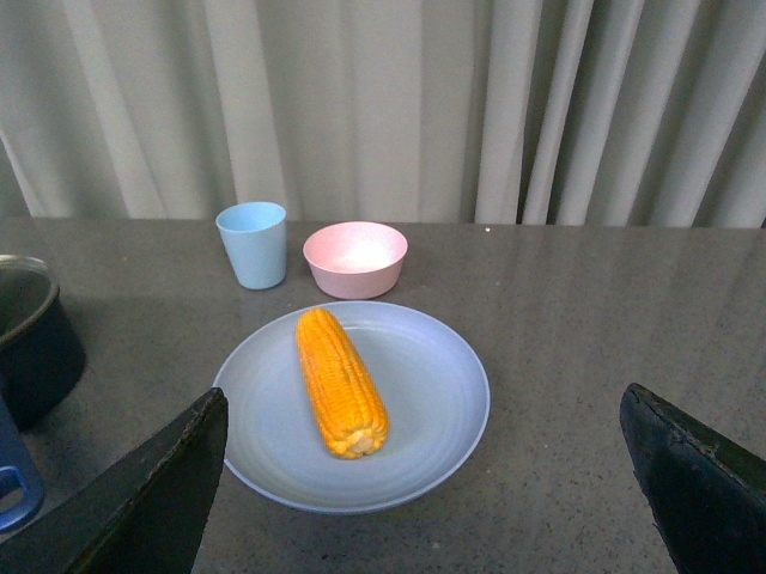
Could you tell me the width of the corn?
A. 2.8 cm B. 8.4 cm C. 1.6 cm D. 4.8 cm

D

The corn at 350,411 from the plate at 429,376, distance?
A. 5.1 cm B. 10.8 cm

B

